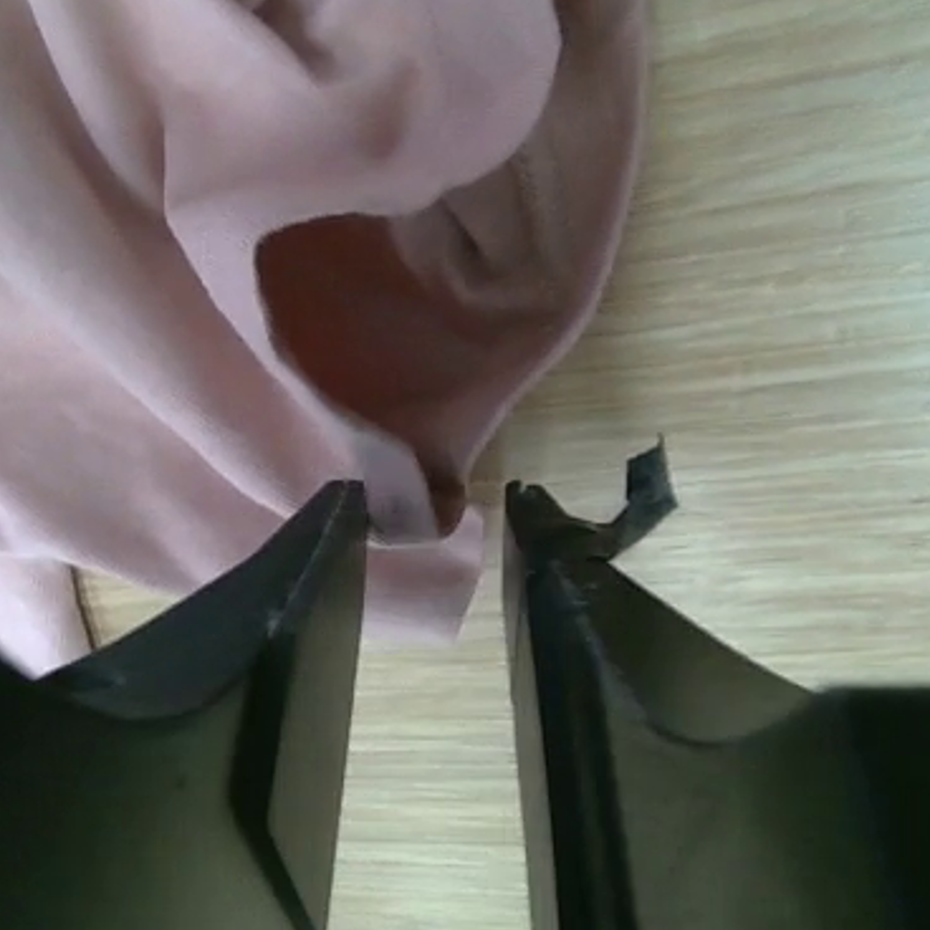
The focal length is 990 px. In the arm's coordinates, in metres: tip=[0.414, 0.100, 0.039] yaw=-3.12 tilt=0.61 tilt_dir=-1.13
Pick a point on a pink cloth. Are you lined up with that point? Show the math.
Pink cloth: at (137, 157)
Spot straight below the gripper: (430, 510)
Gap right in the picture ~ -0.048 m
Gap up in the picture ~ 0.050 m
Picture right, in the arm's axes = (cos(yaw), sin(yaw)) = (cos(-3.12), sin(-3.12)) = (-1.000, -0.022)
Picture up, in the arm's axes = (-sin(yaw), cos(yaw)) = (0.022, -1.000)
Move = gap right * picture right + gap up * picture up = -0.048 * (-1.000, -0.022) + 0.050 * (0.022, -1.000) = (0.049, -0.049) m
Goal = tip + move = (0.414, 0.100) + (0.049, -0.049) = (0.463, 0.051) m
Length of the move = sqrt(0.049**2 + (-0.049)**2) = 0.069 m
Lined up (within 0.02 m)? 0.069 >= 0.02, so no
